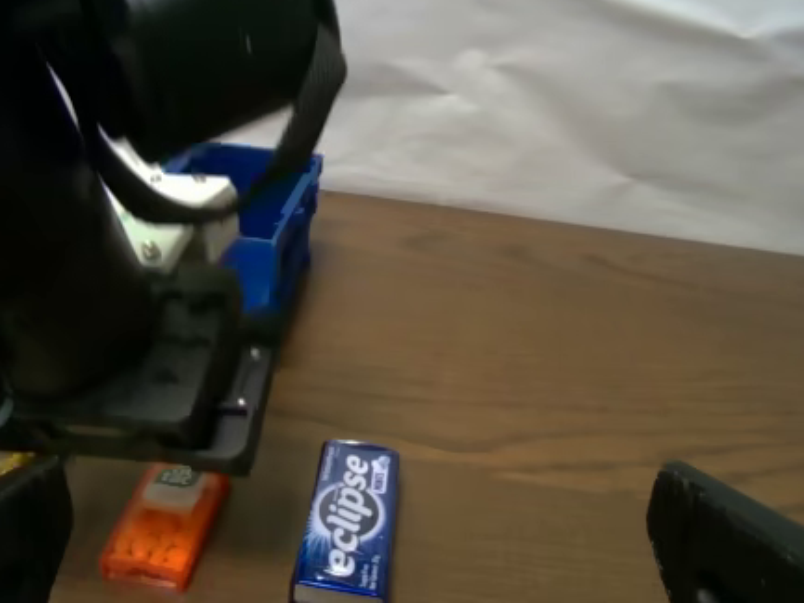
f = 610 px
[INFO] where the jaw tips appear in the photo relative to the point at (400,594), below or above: above
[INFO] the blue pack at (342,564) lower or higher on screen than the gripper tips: lower
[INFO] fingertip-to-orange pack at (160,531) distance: 0.198 m
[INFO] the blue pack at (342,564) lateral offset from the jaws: 0.011 m left
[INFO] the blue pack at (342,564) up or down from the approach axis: down
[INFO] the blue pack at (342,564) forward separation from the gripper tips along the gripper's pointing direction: 0.084 m
